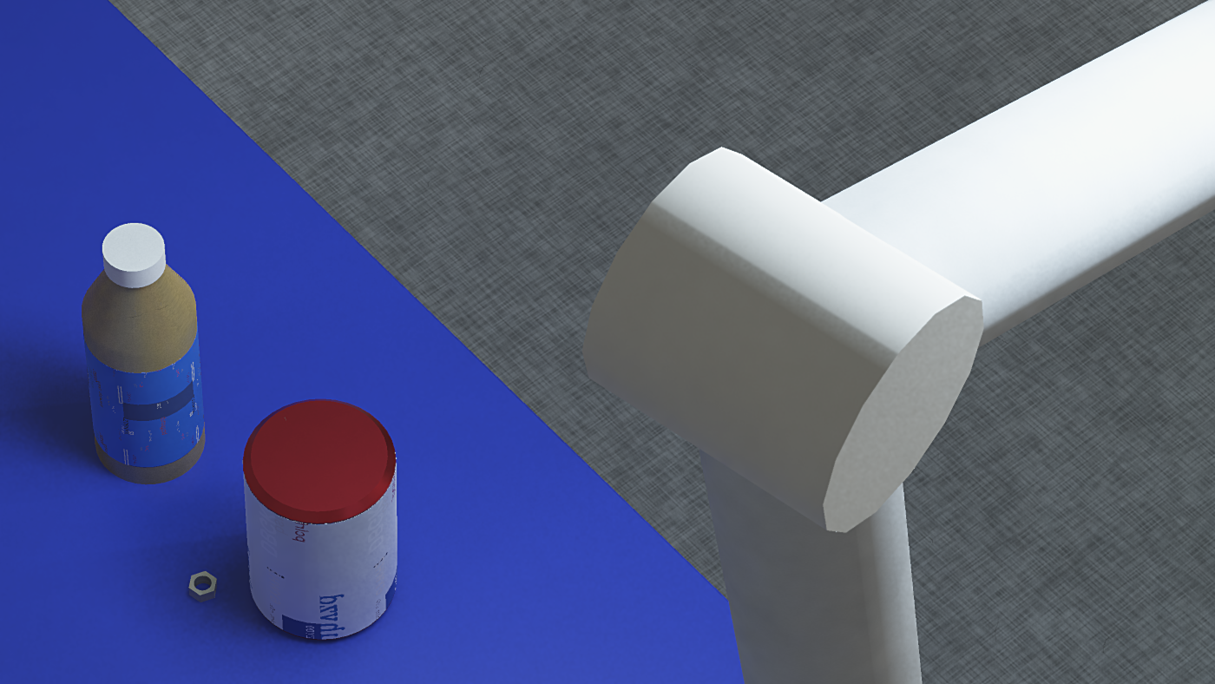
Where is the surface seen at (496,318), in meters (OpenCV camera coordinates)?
(-0.088, -0.019, 3.354)

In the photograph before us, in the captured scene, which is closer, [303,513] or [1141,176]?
[1141,176]

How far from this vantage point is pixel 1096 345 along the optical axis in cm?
335.9

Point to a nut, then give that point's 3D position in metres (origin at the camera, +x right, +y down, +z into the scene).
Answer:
(200, 580), at (-0.205, 0.120, 2.114)

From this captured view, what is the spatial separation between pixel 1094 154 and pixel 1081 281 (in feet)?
0.155

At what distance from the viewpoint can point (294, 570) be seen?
2048 mm

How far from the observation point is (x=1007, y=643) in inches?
125.35

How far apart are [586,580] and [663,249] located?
2.360 feet

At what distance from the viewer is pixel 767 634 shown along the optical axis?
1.609m

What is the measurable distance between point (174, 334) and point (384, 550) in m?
0.148

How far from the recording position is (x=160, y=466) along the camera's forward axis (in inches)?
84.30

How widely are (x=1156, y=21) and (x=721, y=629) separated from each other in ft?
5.158

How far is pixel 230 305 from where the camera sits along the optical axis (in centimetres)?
222.4

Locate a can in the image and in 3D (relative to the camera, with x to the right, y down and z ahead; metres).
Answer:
(321, 518), at (-0.137, 0.084, 2.012)

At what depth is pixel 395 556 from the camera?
2.089m

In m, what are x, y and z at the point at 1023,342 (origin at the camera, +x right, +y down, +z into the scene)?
(0.332, 0.000, 3.358)

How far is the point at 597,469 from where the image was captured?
128.68 inches

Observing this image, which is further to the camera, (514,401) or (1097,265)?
(514,401)

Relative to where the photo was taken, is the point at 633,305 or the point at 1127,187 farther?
the point at 1127,187
